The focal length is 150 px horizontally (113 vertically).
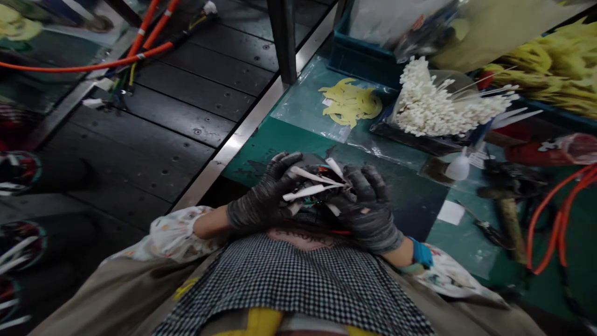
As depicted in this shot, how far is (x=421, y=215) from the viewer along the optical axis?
0.340m

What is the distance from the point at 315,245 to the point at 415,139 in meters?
0.355

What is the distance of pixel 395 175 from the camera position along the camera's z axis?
349 mm

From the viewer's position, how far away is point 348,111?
0.360 m

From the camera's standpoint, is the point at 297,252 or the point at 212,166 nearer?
the point at 297,252

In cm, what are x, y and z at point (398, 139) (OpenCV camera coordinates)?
(24.2, -9.2, 34.7)

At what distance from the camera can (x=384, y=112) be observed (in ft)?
1.188

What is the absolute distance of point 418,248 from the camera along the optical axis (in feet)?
0.698

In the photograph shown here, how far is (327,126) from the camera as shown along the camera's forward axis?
0.360 metres

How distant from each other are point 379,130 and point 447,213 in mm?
301

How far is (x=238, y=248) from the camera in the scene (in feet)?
0.710

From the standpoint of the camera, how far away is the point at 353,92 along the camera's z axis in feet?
1.198

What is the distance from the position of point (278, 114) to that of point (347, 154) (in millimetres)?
214

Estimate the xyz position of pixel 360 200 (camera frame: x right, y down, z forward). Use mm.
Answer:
(87, 55, 195)

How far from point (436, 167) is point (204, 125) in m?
0.585

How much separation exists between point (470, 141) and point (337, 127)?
0.898ft

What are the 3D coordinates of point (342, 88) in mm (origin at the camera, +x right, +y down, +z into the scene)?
(115, -268, 367)

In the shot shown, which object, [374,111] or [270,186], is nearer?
[270,186]

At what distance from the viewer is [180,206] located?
360mm

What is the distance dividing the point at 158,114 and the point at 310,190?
47.0 cm

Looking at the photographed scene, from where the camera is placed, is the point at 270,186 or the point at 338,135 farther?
the point at 338,135
